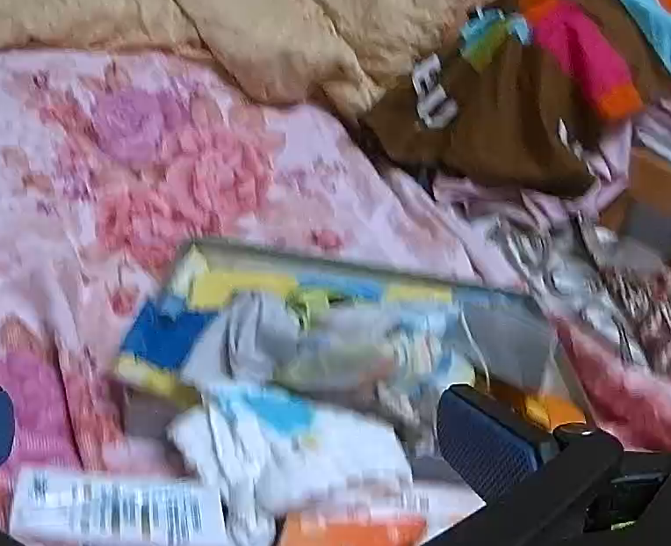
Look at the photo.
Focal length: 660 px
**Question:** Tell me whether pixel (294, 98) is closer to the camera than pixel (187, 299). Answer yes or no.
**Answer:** No.

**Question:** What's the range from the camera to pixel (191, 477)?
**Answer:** Approximately 40.1 cm.

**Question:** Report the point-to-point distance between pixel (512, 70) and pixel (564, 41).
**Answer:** Close to 8.1 cm.

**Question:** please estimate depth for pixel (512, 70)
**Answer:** 80.3 cm, roughly.

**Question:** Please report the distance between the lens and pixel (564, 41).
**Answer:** It's 77.5 cm away.

